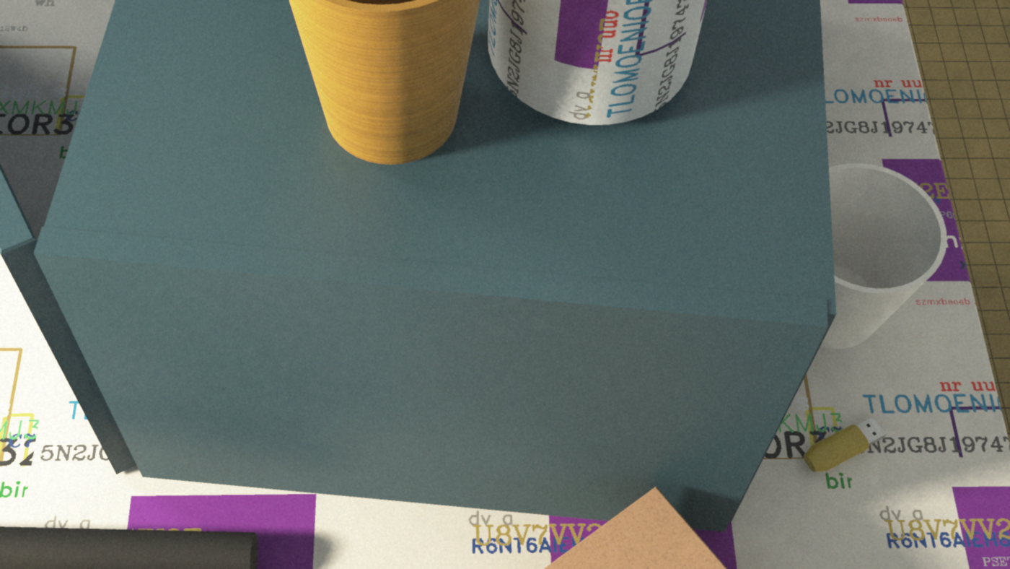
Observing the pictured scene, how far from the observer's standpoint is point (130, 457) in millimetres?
677

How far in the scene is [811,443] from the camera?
0.711 m

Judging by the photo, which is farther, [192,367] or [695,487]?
[695,487]

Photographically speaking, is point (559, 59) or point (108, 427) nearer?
point (559, 59)

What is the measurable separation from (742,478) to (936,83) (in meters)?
1.157

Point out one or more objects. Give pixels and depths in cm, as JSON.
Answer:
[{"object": "cup", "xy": [878, 247], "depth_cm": 74.0}]

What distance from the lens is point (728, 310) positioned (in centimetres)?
50.3

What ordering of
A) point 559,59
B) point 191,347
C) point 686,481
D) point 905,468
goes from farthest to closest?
point 905,468, point 686,481, point 191,347, point 559,59

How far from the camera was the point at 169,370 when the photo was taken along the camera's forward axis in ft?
1.897

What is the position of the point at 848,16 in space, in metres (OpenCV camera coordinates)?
(0.223, -0.174, 0.870)

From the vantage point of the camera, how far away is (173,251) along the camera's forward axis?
506 millimetres

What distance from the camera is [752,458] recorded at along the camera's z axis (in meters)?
0.606

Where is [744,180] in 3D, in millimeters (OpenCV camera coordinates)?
(96, -42, 535)

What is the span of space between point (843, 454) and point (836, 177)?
0.146 meters

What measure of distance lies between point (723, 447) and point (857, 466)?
141mm

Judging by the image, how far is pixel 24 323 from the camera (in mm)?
729

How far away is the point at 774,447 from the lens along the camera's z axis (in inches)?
27.92

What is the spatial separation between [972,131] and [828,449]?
3.381 feet
